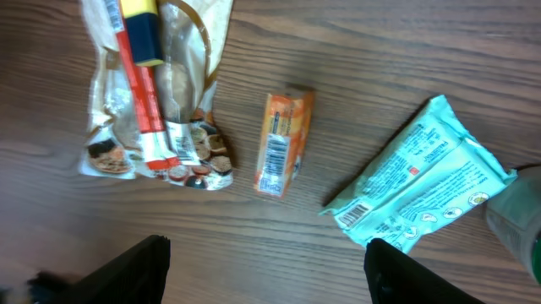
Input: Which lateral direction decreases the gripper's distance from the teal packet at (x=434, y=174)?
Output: right
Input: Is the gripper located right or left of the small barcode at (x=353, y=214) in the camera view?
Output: left
